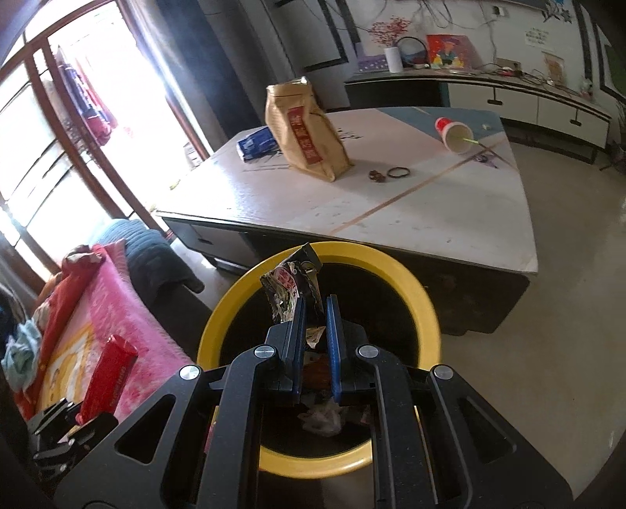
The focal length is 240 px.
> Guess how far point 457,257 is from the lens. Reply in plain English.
12.5 inches from the camera.
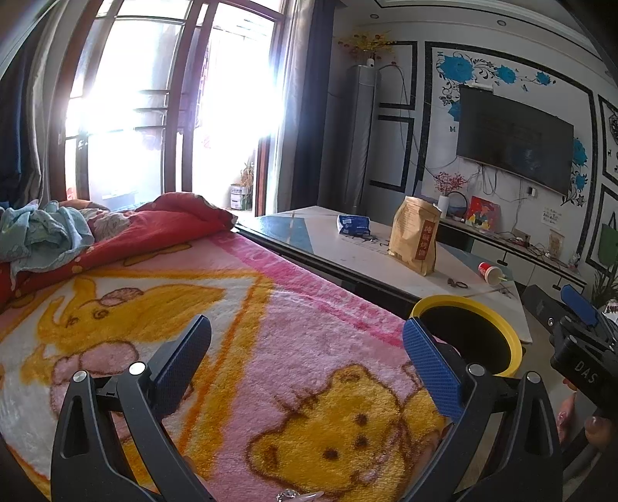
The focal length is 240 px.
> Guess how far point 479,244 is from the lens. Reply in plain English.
61.3 inches from the camera.
